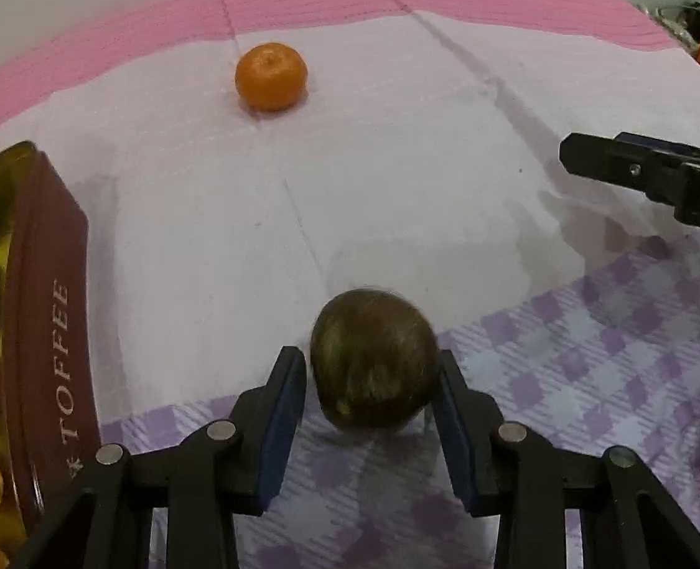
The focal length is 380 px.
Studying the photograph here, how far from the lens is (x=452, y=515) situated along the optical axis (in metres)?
0.104

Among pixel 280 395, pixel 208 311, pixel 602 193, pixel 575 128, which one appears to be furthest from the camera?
pixel 575 128

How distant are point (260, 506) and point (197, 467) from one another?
1.5 centimetres

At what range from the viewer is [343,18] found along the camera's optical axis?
0.811 feet

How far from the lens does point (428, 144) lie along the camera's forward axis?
181 mm

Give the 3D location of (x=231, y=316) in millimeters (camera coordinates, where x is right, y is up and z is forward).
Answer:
(-43, -12, 134)

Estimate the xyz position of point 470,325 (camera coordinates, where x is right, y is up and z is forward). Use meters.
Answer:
(0.045, -0.016, 0.138)

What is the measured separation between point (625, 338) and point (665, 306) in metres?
0.031

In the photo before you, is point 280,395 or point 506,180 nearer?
point 280,395

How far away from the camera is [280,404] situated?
0.089 m

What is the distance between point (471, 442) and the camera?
0.075m

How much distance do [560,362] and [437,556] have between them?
0.086 meters

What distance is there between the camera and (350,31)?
236 millimetres

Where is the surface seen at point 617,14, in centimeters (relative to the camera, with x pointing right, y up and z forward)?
(38.0, 37.8, 34.0)

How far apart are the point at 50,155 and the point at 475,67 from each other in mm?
276

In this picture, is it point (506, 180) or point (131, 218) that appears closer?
point (131, 218)

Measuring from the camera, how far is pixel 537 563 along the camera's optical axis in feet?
0.138

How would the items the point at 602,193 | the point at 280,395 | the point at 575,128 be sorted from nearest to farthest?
the point at 280,395 → the point at 602,193 → the point at 575,128

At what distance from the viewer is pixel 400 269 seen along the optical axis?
0.484 ft

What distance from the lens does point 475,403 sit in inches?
3.41

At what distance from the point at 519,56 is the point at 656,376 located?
0.250 metres

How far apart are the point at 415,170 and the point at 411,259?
4.9 cm

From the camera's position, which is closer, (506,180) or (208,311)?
(208,311)
